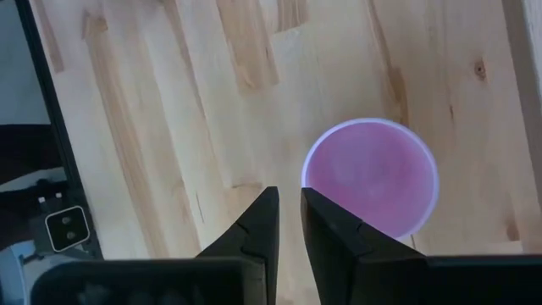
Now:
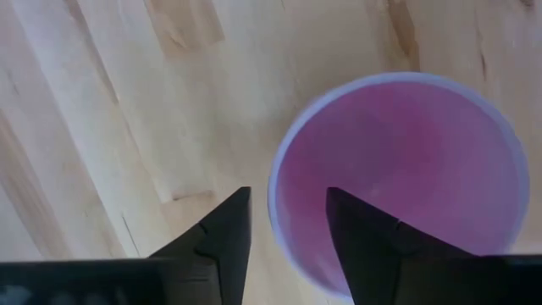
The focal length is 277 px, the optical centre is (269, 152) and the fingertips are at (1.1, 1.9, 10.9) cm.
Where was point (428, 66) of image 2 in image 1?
[413, 110]
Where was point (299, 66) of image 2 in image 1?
[326, 103]
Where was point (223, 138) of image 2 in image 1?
[271, 146]
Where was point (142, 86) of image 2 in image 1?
[222, 109]
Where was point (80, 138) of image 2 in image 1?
[176, 141]
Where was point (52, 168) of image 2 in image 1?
[155, 159]
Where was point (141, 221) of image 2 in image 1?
[208, 200]
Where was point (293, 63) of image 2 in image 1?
[322, 101]
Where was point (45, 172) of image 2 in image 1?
[150, 162]
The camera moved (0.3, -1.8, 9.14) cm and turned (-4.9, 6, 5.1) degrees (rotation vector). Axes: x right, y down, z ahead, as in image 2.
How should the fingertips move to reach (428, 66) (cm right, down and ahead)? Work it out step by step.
Same point in image 1: (413, 110)
Lens distortion: small
With the camera's turn undone = (413, 110) rotated by (4.9, -6, -5.1) degrees = (375, 77)
Disparity in x = 375 - 428 = -53 px
Pixels from centre = 375 - 269 = 106 px
Depth = (focal length * move right - pixels from centre * move ahead) / disparity = (277 * 0.3 - 106 * 9.14) / (-53) = (83.1 - 968.84) / (-53) = -885.74 / (-53) = 16.7 cm
Right of the camera = (x - centre x) * depth / focal length = (428 - 269) * 16.7 / 277 = 9.6 cm
Down from the camera = (y - centre y) * depth / focal length = (66 - 152) * 16.7 / 277 = -5.2 cm
From the fingertips = (right, down, depth) - fingertips = (9.6, -5.2, 16.7) - (1.1, 1.9, 10.9) = (8.5, -7.1, 5.8) cm
Would closing now pinch that exact spot? no
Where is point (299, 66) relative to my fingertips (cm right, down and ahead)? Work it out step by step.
Same point in image 1: (326, 103)
Lens distortion: small, but there's too little parallax to triangulate reliably
Depth by eye ~ 17.6 cm
Right of the camera = (x - centre x) * depth / focal length = (299 - 269) * 17.6 / 277 = 1.9 cm
Down from the camera = (y - centre y) * depth / focal length = (66 - 152) * 17.6 / 277 = -5.5 cm
From the fingertips = (right, down, depth) - fingertips = (1.9, -5.5, 17.6) - (1.1, 1.9, 10.9) = (0.8, -7.4, 6.7) cm
Would closing now pinch that exact spot? no
